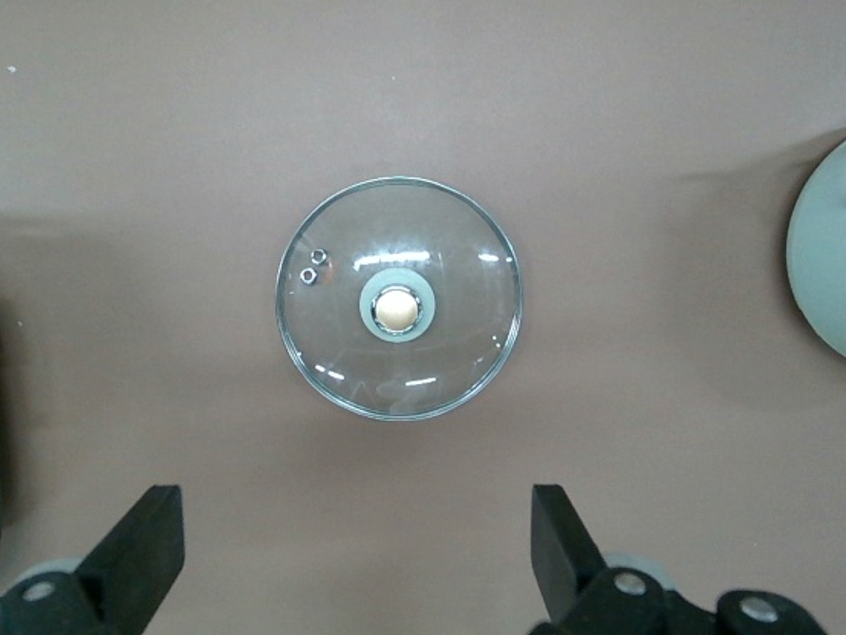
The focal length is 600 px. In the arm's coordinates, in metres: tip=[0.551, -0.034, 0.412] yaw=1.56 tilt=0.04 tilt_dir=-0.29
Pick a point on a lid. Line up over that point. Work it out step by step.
Lid: at (400, 279)
Going straight down, the gripper lands at: (389, 291)
Error right in the image: about 0.010 m
Error up in the image: about 0.008 m
Image right, in the arm's axes = (cos(yaw), sin(yaw)) = (cos(1.56), sin(1.56)) = (0.011, 1.000)
Image up, in the arm's axes = (-sin(yaw), cos(yaw)) = (-1.000, 0.011)
Move = error right * image right + error up * image up = 0.010 * (0.011, 1.000) + 0.008 * (-1.000, 0.011) = (-0.008, 0.010) m
Goal = tip + move = (0.551, -0.034) + (-0.008, 0.010) = (0.543, -0.024) m
Length of the move = sqrt((-0.008)^2 + 0.010^2) = 0.013 m
Lined up before the move (within 0.02 m)? 0.013 < 0.02, so yes
